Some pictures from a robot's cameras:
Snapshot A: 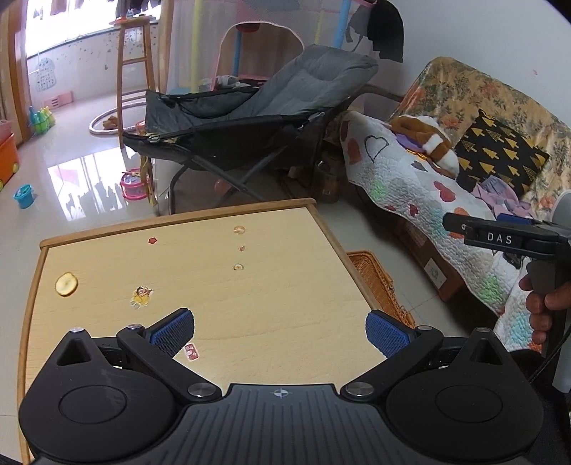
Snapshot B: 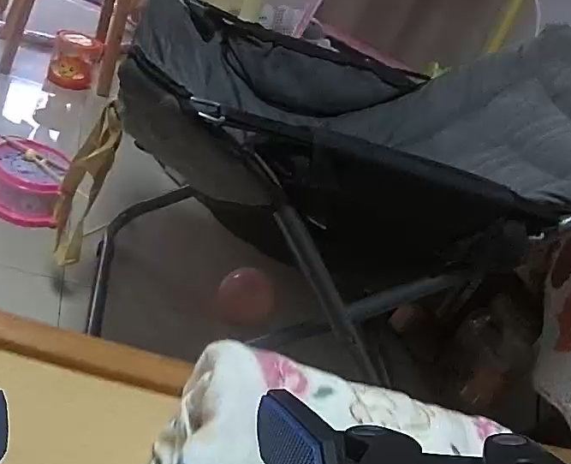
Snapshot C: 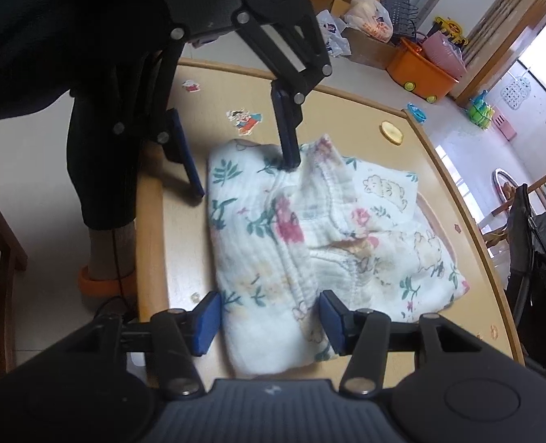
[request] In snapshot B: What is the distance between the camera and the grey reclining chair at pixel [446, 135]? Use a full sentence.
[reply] Measured from the camera, the grey reclining chair at pixel [446, 135] is 103.6cm away.
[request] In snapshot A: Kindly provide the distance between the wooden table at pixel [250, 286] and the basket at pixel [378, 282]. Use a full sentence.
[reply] The real-world distance between the wooden table at pixel [250, 286] and the basket at pixel [378, 282] is approximately 54.5cm.
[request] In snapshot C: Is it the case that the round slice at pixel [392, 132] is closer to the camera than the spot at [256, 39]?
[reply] no
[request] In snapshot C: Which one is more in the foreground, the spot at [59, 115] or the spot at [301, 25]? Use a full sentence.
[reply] Looking at the spot at [59, 115] and the spot at [301, 25], what sits nearer the lens is the spot at [301, 25].
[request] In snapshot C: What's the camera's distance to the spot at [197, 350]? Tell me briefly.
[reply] The spot at [197, 350] appears at a camera distance of 9.7cm.
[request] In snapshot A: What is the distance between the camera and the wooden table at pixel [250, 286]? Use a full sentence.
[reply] The estimated depth of the wooden table at pixel [250, 286] from the camera is 33.4cm.
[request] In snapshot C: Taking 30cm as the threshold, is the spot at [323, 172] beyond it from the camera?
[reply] no
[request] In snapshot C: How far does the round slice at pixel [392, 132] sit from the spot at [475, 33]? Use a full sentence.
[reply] The round slice at pixel [392, 132] lies at a distance from the spot at [475, 33] of about 272.1cm.
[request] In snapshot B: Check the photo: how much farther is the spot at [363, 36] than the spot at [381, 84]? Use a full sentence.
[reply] Along the depth axis, the spot at [363, 36] lies beyond the spot at [381, 84] by 147.8cm.
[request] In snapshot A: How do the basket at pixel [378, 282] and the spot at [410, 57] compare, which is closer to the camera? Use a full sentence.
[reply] Looking at the basket at pixel [378, 282] and the spot at [410, 57], what sits nearer the lens is the basket at pixel [378, 282].
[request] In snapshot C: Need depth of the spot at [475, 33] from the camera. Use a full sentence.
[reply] Seen from the camera, the spot at [475, 33] lies at a depth of 184.2cm.
